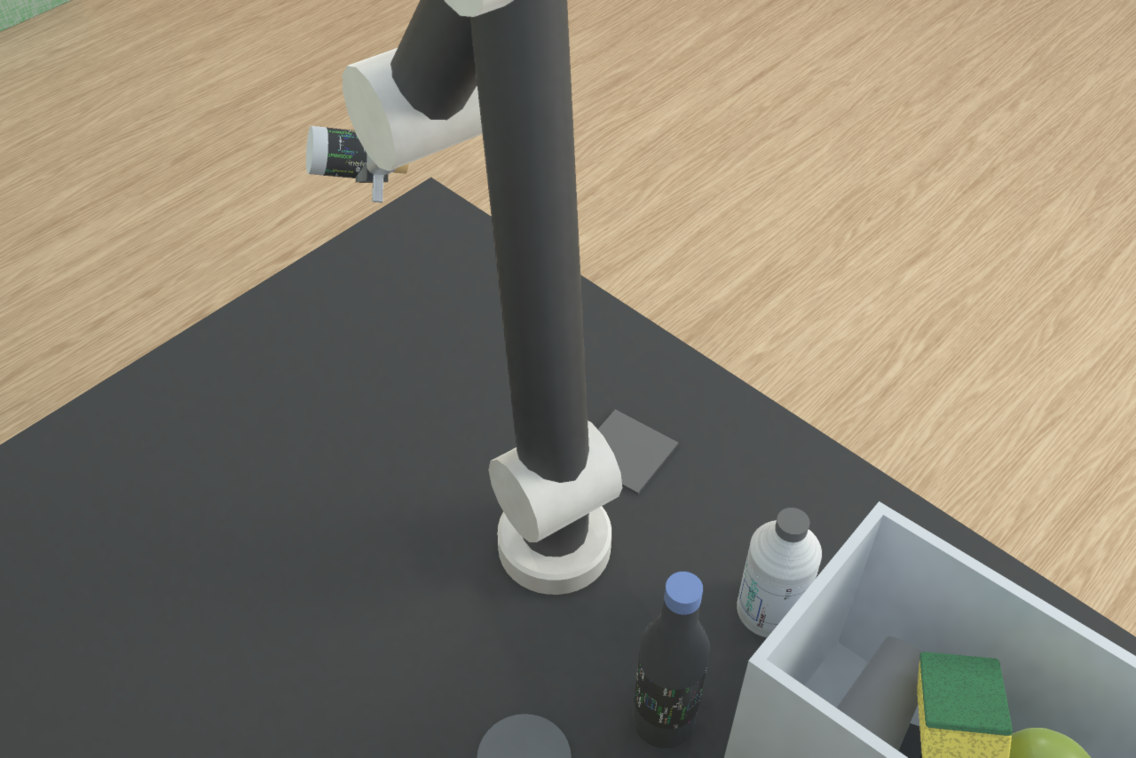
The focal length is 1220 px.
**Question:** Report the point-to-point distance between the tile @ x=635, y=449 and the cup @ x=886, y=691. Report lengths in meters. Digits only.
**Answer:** 0.43

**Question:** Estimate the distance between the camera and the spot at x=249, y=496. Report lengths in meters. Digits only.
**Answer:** 1.32

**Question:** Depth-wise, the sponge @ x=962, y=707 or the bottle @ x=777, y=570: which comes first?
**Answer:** sponge

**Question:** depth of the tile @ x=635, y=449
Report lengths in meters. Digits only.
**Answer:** 1.37

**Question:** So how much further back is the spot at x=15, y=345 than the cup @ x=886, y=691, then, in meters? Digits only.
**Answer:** 1.31

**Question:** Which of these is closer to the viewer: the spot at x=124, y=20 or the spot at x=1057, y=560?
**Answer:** spot at x=1057, y=560

